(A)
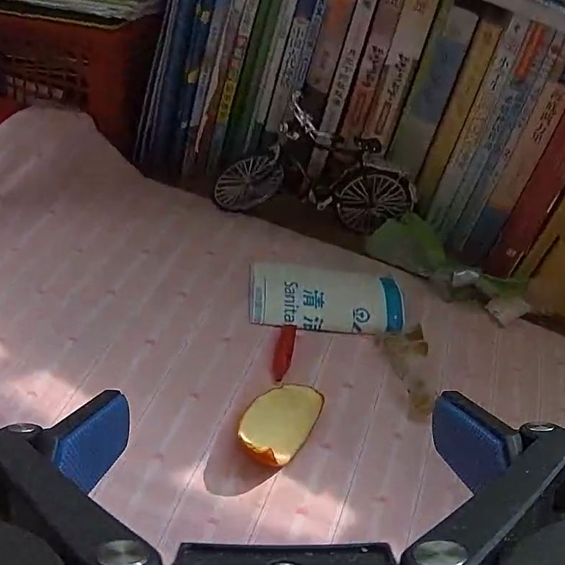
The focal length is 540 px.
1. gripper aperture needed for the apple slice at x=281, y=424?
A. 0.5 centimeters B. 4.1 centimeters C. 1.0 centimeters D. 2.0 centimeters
B
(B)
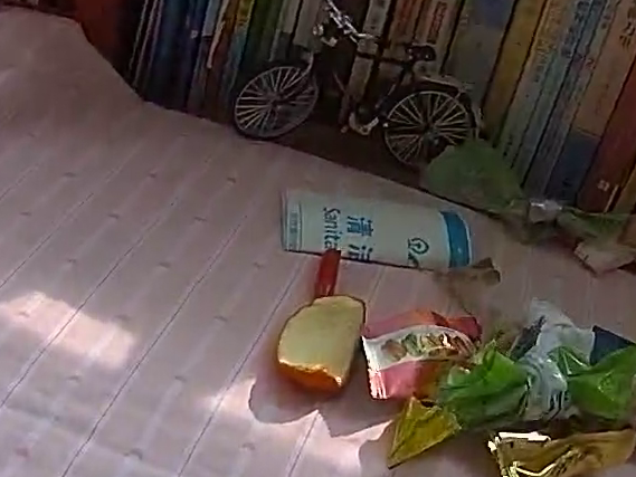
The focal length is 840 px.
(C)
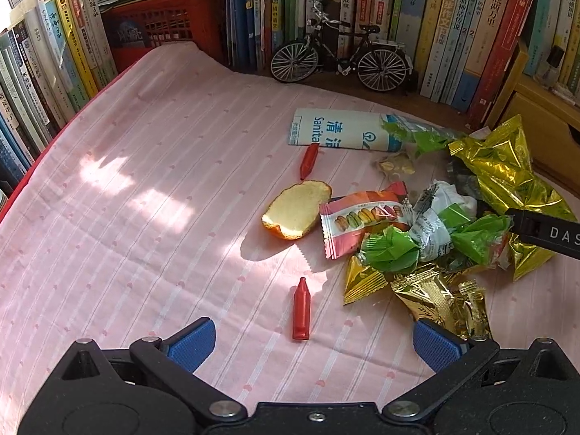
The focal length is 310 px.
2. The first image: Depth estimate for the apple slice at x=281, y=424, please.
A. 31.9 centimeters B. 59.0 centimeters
A
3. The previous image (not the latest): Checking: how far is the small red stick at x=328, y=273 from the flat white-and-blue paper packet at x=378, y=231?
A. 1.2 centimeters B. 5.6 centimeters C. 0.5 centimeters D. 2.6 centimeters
B
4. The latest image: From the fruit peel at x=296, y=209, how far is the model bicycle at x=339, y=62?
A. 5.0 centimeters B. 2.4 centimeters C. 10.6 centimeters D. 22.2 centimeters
D
